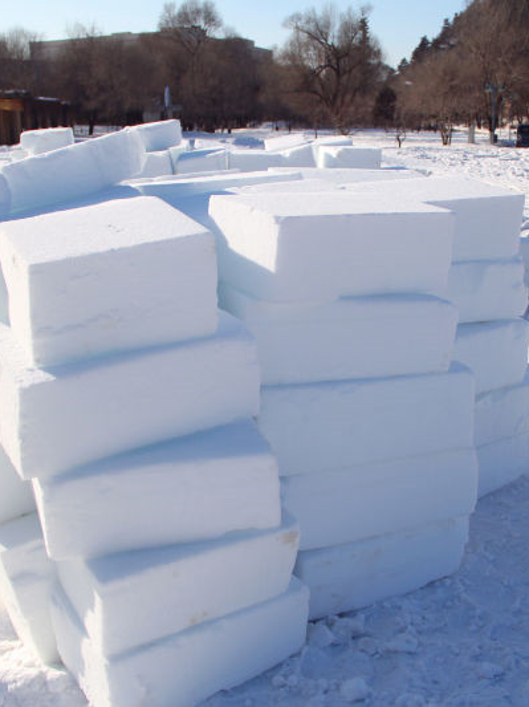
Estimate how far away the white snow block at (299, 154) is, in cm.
722.3
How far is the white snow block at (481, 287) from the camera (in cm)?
297.5
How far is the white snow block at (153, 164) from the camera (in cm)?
641.8
